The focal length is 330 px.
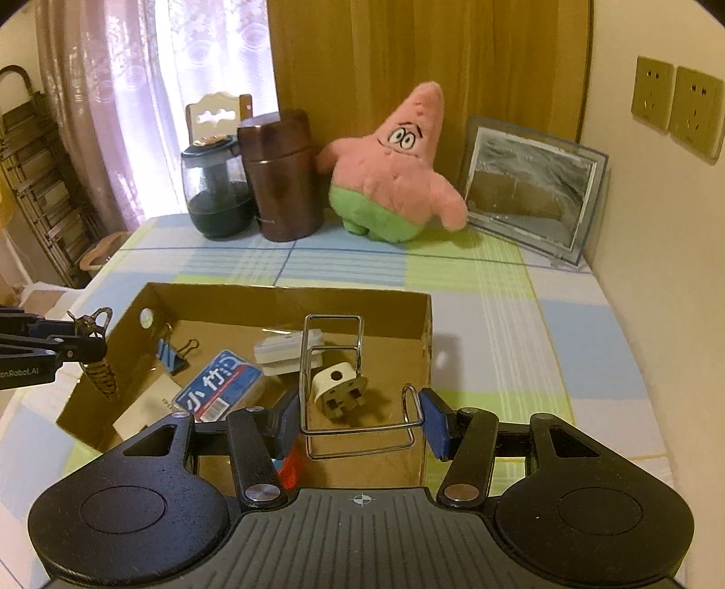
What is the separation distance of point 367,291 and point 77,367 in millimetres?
412

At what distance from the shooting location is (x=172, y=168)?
140.1 centimetres

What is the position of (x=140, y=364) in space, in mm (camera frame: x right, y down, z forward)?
(-268, 61, 346)

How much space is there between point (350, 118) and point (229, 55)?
3.573 feet

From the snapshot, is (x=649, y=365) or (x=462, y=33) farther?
(x=462, y=33)

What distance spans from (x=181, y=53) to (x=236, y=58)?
0.294m

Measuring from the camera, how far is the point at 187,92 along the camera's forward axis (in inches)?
44.93

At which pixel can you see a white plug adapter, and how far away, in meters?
[335, 381], 0.269 meters

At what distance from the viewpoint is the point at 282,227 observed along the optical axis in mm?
510

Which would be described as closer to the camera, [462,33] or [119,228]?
[462,33]

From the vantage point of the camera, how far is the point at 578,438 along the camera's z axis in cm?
7.1

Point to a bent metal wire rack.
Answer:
[332, 320]

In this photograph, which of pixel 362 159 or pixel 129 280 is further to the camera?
pixel 129 280

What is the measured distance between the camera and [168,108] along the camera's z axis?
3.870ft

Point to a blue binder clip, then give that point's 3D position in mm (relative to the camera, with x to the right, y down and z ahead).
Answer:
(171, 356), at (-213, 47, 337)

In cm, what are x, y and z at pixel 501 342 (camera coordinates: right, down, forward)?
(15.4, 3.2, 35.3)

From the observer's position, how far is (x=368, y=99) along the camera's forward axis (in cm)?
45.5

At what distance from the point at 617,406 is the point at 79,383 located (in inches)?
22.10

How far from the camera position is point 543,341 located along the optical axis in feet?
1.144

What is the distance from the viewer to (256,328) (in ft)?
1.263
